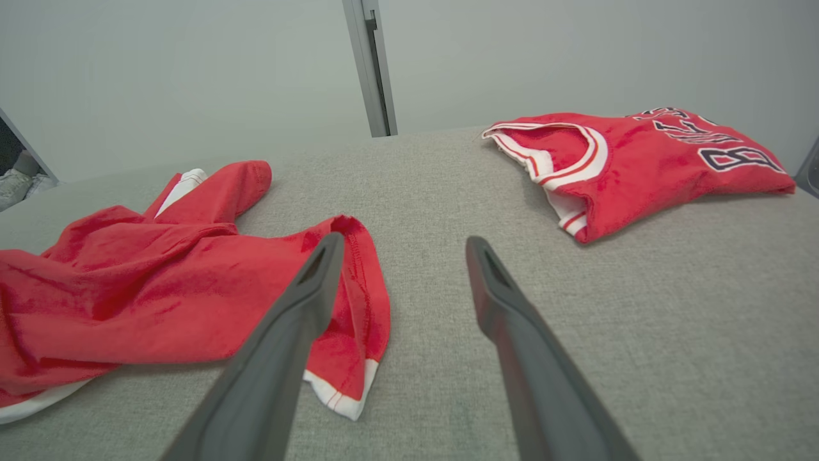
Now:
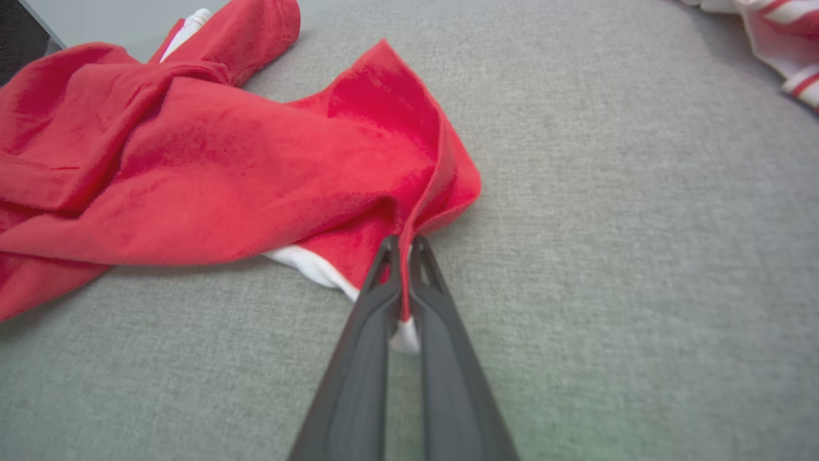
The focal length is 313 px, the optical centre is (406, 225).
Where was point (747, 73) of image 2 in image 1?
[543, 215]
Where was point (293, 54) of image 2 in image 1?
[265, 202]
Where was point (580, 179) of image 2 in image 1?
[437, 291]
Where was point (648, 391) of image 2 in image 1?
[458, 411]
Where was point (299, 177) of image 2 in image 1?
[268, 302]
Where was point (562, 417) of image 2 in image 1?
[413, 431]
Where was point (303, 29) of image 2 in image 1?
[273, 182]
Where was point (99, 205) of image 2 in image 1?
[127, 325]
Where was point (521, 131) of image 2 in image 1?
[408, 261]
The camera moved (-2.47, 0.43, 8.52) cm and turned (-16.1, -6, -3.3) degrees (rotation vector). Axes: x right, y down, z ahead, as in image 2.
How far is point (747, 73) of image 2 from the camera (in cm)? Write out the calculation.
In image 1: (543, 215)
Lens distortion: too large to triangulate
Estimated depth: about 13.6 cm
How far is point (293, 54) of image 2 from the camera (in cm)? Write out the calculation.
In image 1: (265, 202)
Lens distortion: small
Corrected for the turn = (265, 202) rotated by (16.1, 6, 3.3) degrees = (299, 105)
Disparity in y = 105 - 54 = 51 px
Pixels from centre = 105 - 225 = -120 px
Depth = (focal length * move down - pixels from centre * move ahead) / disparity = (313 * 0.43 - (-120) * 8.52) / 51 = (134.59 - (-1022.4)) / 51 = 1156.99 / 51 = 22.7 cm
